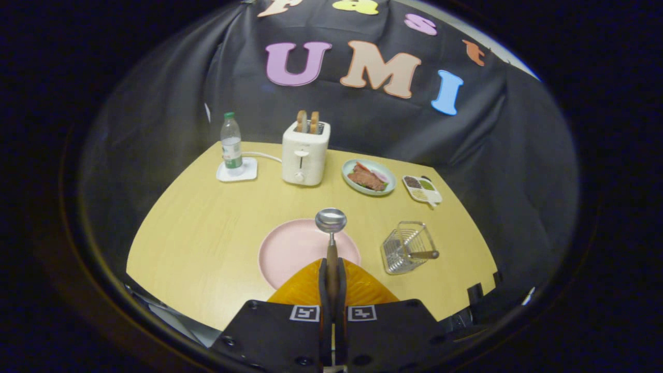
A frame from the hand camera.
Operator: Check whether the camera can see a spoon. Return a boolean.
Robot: True
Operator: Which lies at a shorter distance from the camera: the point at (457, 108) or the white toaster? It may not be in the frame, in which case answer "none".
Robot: white toaster
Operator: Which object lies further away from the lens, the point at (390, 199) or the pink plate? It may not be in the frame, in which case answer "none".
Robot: point at (390, 199)
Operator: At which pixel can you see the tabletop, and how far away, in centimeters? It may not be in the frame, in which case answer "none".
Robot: (207, 232), 30.3 cm
